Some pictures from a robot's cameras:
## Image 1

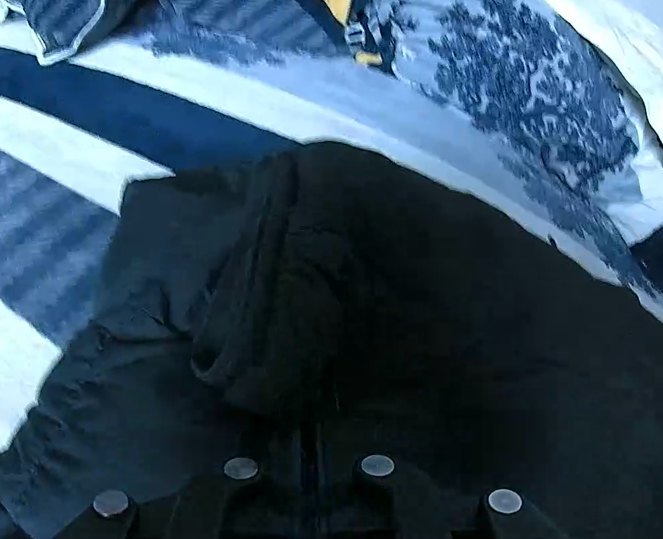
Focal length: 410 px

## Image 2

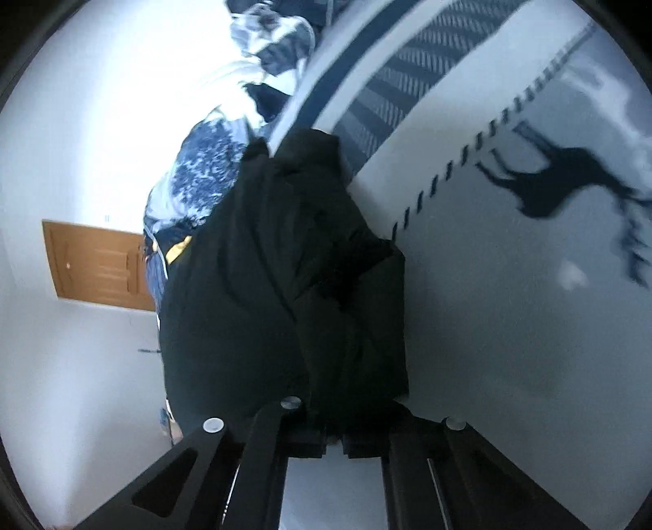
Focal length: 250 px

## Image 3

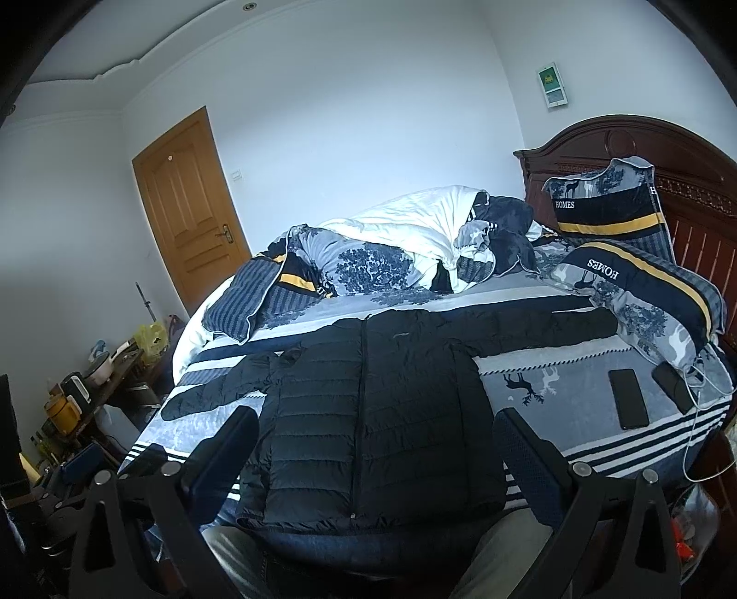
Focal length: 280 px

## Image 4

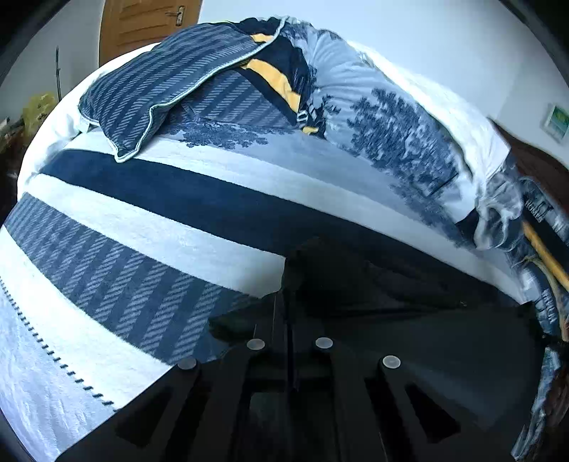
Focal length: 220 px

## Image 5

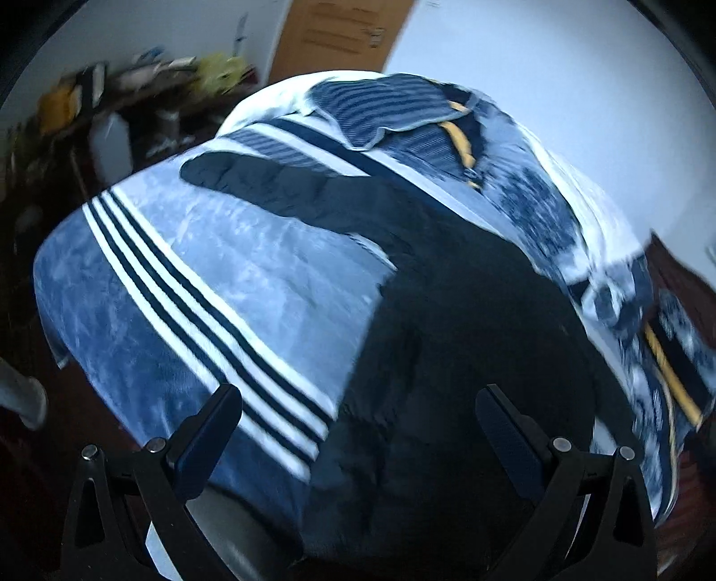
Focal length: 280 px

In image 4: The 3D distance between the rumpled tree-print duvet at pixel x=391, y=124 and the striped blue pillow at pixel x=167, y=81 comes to 18.9 inches.
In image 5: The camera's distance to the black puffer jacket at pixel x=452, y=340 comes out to 13.8 inches.
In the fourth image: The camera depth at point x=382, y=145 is 17.1 inches.
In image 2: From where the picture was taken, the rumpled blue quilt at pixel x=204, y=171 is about 22.8 inches away.
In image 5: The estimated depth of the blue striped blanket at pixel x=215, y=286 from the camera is 12.2 inches.
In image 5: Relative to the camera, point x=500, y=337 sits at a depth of 15.1 inches.
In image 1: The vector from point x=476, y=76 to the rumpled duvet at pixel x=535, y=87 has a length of 3.2 inches.
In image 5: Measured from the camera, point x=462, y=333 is 14.2 inches away.
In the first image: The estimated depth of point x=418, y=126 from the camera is 17.9 inches.
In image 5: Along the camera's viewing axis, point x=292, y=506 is 8.3 inches out.
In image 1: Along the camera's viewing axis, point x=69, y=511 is 4.4 inches out.
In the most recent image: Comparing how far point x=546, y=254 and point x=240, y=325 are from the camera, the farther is point x=546, y=254.
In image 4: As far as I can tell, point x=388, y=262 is 11.8 inches from the camera.
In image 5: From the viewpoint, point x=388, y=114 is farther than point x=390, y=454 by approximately 16.1 inches.
